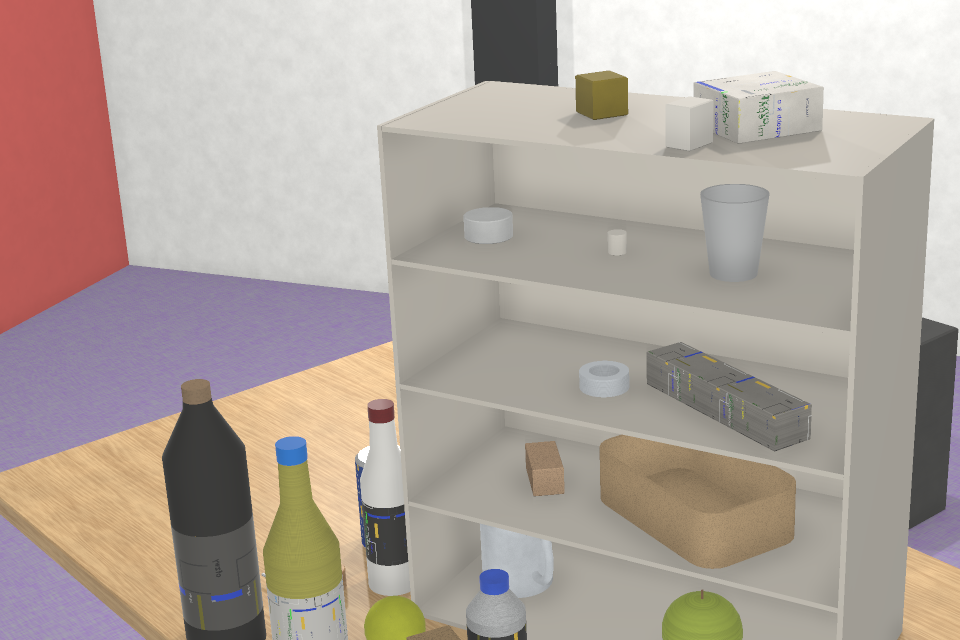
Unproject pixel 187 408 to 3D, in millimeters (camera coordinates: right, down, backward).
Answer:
(-305, 92, -1594)

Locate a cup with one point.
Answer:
(734,229)

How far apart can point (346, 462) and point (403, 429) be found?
0.474 meters

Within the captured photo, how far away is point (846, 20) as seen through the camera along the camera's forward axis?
13.722 feet

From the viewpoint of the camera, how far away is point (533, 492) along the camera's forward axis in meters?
1.680

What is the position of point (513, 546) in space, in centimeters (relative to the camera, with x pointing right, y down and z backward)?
(3.8, 25.6, -172.9)

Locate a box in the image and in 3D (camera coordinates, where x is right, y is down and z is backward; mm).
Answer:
(762, 106), at (259, -196, -1403)

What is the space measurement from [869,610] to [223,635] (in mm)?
681

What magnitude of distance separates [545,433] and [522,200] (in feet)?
0.945

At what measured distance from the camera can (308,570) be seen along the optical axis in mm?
1489

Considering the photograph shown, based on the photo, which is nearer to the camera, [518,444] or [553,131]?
[553,131]

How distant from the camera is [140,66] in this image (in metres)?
5.175

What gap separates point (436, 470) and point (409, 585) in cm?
15.4

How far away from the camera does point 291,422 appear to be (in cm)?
224.2

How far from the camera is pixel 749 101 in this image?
1.396 meters

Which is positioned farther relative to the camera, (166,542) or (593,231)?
(166,542)

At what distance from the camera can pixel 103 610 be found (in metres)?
3.314

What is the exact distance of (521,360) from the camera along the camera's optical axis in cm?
168.0

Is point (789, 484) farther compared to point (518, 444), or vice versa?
point (518, 444)
